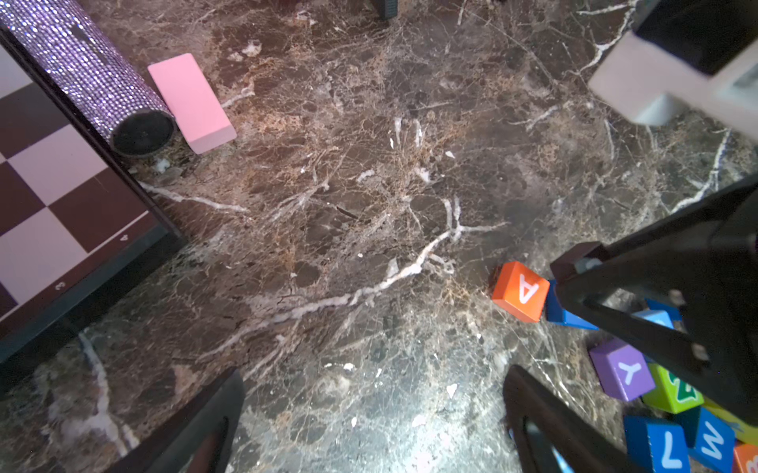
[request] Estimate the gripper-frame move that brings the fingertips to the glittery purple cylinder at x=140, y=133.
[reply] About 0.140 meters left, 0.064 meters up and 0.106 meters forward.
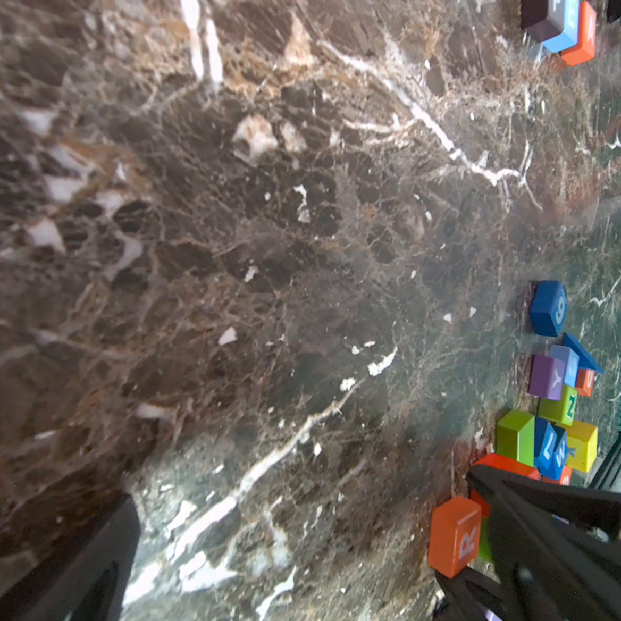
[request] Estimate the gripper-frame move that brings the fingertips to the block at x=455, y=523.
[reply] About 0.076 meters right, 0.090 meters down and 0.057 meters forward.
